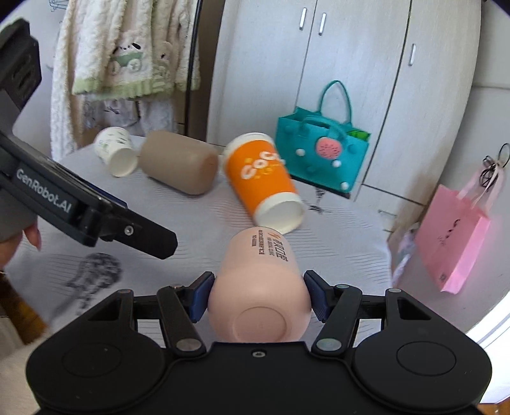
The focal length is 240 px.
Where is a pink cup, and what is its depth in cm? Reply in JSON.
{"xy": [259, 298], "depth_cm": 9.9}
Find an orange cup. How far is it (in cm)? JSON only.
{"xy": [255, 172], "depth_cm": 28.4}
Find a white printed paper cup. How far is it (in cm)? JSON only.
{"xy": [112, 143], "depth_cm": 31.2}
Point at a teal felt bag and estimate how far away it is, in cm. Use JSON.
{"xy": [323, 152], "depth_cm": 67.8}
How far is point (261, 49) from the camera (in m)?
0.720
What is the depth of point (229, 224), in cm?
29.2
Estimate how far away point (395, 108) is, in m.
0.719
